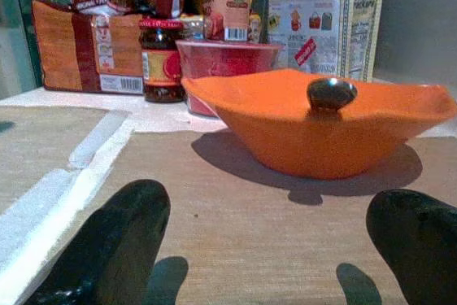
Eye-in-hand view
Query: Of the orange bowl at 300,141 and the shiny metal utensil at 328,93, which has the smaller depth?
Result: The shiny metal utensil sits closer.
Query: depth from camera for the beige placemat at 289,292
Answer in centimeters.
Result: It's about 13.2 cm away.
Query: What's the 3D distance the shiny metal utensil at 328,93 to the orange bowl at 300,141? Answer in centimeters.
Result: 4.6 cm or so.
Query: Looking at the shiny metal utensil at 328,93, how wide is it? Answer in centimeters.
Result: 2.0 cm
